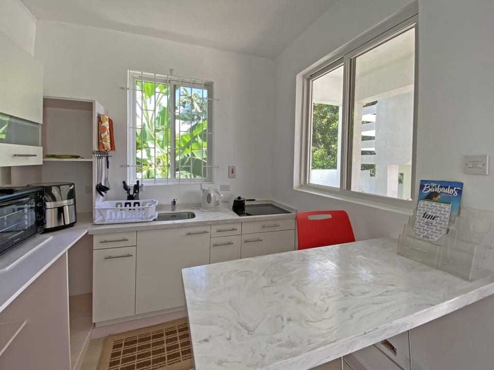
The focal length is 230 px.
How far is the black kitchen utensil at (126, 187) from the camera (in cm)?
208.8
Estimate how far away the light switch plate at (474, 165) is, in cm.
102.2
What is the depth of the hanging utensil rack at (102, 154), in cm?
190.5
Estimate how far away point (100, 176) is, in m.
1.966
